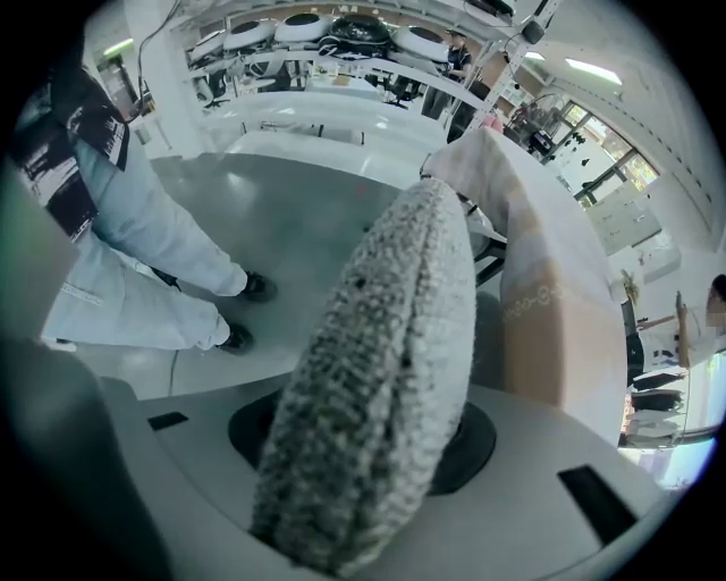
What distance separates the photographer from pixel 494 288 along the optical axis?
3.326 ft

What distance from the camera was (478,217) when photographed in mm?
1699

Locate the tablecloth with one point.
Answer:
[546,272]

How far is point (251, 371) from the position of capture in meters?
0.657

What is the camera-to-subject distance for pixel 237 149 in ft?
3.890

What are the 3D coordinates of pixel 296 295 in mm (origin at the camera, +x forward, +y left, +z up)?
(799, 320, -44)

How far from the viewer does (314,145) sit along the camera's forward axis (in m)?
1.364

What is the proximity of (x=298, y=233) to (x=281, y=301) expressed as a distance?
0.385 meters

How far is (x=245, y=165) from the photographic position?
951 mm

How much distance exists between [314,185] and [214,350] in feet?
3.601

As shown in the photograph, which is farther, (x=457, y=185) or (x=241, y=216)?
(x=241, y=216)

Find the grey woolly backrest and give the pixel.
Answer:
(386, 339)

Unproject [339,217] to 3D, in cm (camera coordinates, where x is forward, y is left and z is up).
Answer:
(97.0, 13.6, 41.0)

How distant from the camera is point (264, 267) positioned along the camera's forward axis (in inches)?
31.72

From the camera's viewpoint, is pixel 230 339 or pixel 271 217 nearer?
pixel 230 339

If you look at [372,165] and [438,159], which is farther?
[372,165]

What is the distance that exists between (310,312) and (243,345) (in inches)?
13.16

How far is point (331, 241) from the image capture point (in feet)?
3.006

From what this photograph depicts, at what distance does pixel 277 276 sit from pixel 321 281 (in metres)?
0.226
